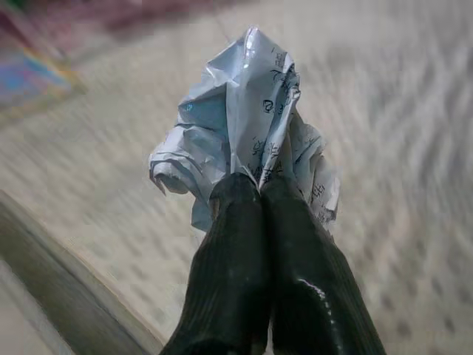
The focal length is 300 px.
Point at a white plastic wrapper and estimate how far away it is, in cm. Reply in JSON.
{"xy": [240, 123], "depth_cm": 10.0}
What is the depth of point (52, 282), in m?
0.192
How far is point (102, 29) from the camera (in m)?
0.535
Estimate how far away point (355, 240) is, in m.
0.190
